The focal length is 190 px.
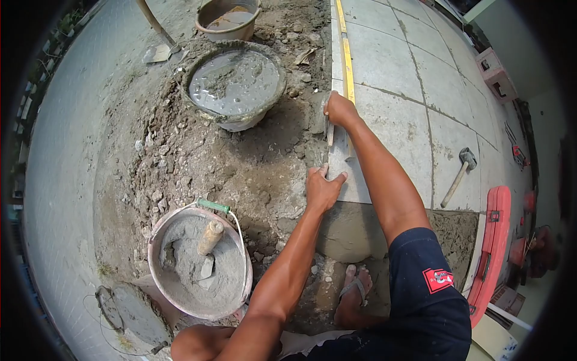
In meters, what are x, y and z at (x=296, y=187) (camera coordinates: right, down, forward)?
(0.020, 0.018, 0.592)

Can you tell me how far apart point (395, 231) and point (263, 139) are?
1.614 feet

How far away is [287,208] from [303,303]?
355mm

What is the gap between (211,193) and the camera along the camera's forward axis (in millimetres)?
575

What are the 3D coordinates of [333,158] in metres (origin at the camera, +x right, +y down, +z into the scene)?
(0.123, -0.067, 0.518)

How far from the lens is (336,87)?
545 mm

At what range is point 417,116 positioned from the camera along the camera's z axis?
537 millimetres

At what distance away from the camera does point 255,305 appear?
0.275 meters

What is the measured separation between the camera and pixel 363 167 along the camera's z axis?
343mm

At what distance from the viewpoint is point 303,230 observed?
357mm

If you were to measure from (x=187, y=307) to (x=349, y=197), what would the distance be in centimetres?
54.7

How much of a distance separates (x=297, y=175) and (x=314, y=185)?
0.600 feet

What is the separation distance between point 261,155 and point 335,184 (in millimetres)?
287

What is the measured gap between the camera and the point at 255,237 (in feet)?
1.857

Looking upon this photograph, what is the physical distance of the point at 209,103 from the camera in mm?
424

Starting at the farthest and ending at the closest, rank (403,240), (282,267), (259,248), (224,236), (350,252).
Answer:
(259,248), (350,252), (224,236), (282,267), (403,240)

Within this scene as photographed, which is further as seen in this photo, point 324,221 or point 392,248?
point 324,221

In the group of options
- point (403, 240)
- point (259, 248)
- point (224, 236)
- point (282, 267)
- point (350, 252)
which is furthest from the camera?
point (259, 248)

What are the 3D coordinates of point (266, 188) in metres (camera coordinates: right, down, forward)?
(-0.076, 0.023, 0.587)

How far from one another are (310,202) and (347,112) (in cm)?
22.3

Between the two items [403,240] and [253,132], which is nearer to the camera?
[403,240]

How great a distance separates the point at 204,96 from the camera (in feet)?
1.383

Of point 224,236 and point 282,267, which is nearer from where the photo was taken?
point 282,267
